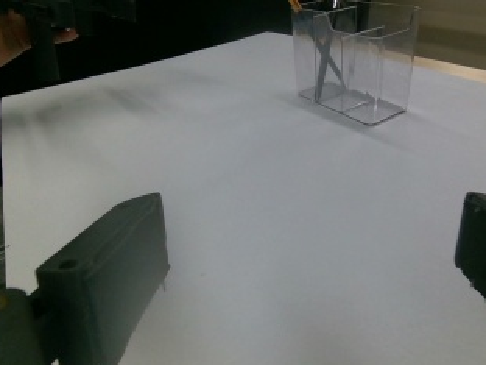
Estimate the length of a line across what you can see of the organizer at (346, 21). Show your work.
Real size ≈ 12.9 cm
Edges: (295, 58), (412, 65)
Size in pixels = sqrt((412 - 295)^2 + (65 - 58)^2) = 117 px
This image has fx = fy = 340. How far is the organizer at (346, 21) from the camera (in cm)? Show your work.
Depth = focal length * real size / size in pixels = 340 * 12.9 / 117 = 37.5 cm
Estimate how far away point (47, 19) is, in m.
0.334
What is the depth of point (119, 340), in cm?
6.8
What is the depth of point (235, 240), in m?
0.228
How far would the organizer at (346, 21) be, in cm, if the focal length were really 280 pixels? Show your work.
Depth = focal length * real size / size in pixels = 280 * 12.9 / 117 = 30.9 cm
